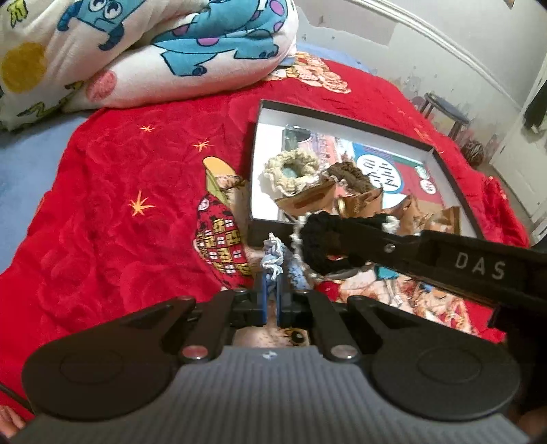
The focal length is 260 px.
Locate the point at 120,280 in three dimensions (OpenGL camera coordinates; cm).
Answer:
(-11.0, -4.6, -15.9)

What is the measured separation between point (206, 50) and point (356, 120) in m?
0.26

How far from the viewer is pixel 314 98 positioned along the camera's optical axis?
0.47 meters

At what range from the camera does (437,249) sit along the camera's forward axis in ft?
0.27

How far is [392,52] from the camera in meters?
1.10

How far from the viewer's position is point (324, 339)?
0.07 m

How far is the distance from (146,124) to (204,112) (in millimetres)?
91

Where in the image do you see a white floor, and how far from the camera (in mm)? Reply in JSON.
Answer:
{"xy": [264, 201], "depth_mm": 261}

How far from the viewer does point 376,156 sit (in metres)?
0.36

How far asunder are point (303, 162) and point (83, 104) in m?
0.36

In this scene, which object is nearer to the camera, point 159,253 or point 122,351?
point 122,351

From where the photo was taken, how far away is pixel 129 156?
256 mm

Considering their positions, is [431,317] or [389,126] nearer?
[431,317]

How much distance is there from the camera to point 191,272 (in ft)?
0.65

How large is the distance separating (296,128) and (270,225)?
20.9 centimetres

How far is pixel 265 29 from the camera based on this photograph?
34.6 cm

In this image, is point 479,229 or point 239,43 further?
point 239,43

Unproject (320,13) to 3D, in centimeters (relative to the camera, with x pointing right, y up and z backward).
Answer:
(23.8, 96.9, -90.5)
